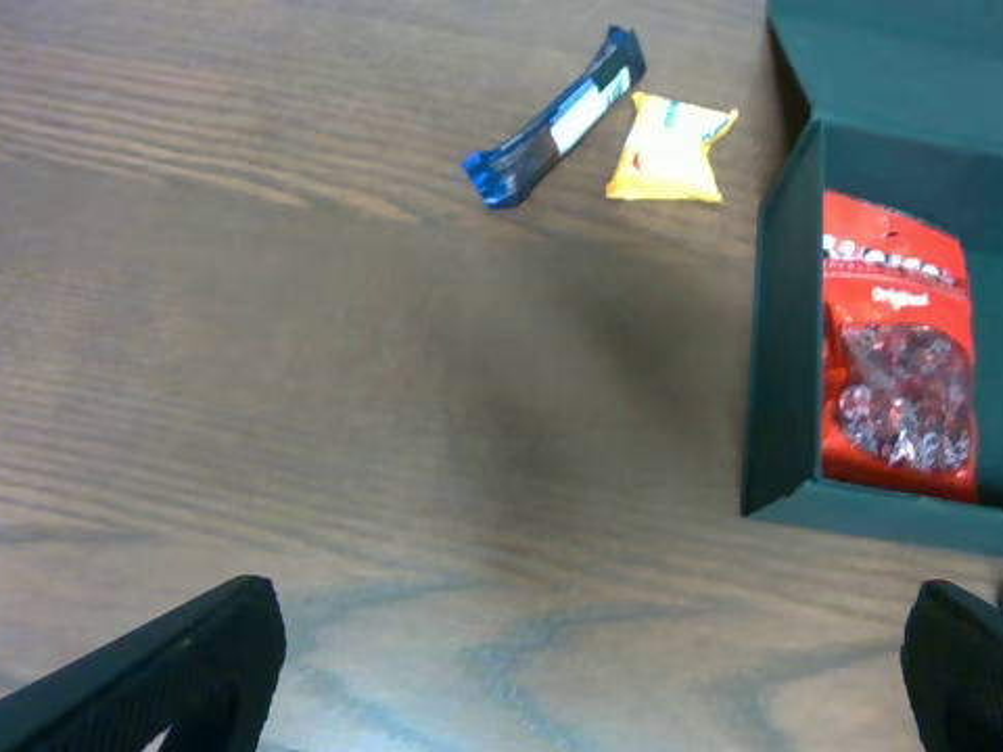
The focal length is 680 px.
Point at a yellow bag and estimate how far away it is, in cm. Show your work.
Position in the image: (663, 170)
Edge pixels: (663, 198), (680, 104)
Size in pixels = √((680 - 663)² + (198 - 104)²) = 96 px
True size ≈ 5.5 cm
Depth = focal length × true size / size in pixels = 680 × 5.5 / 96 = 39.0 cm
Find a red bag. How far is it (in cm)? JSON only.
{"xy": [901, 435], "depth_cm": 30.9}
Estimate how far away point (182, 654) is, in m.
0.074
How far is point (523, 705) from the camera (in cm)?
29.0
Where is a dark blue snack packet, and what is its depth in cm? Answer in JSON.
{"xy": [506, 168], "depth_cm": 35.8}
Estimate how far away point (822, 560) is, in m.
0.325
